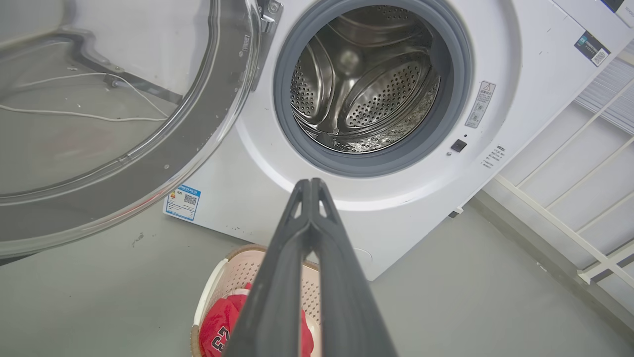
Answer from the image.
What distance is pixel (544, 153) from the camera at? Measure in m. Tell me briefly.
The z-distance from the camera to pixel (544, 153) is 1.526 meters.
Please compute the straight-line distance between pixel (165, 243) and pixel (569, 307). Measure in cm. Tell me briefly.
In the real scene, pixel (165, 243) and pixel (569, 307) are separated by 182.6 centimeters, point to point.
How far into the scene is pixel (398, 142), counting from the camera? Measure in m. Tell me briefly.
Looking through the camera, pixel (398, 142) is about 0.520 meters away.
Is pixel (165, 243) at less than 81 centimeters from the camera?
Yes
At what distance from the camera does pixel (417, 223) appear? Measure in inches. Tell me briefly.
Along the camera's viewing axis, pixel (417, 223) is 22.5 inches out.
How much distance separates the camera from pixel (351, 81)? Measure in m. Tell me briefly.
From the viewpoint of this photo, pixel (351, 81) is 0.787 meters away.
